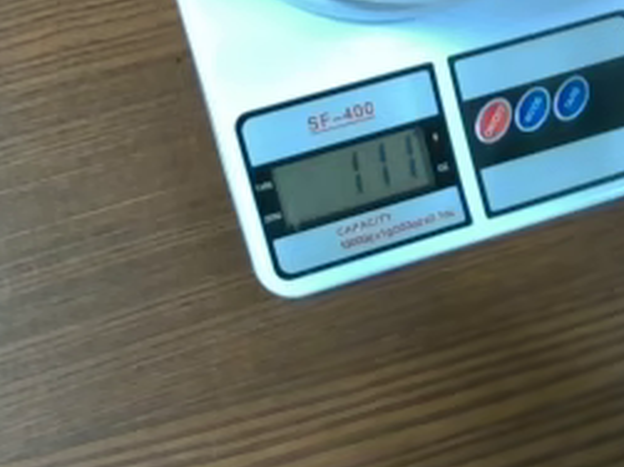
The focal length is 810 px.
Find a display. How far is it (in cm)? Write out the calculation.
Position in the image: (376, 170)
Edges: (278, 200), (425, 154)
Apparent size = √((425 - 278)² + (200 - 154)²) = 154 px
Physical size ≈ 5.1 cm
Distance from the camera = focal length × physical size / apparent size = 810 × 5.1 / 154 = 26.8 cm
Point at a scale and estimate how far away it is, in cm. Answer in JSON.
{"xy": [426, 130], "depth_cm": 26.5}
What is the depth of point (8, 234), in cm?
26.7
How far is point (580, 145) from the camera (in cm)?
27.4
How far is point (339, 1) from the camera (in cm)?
22.8
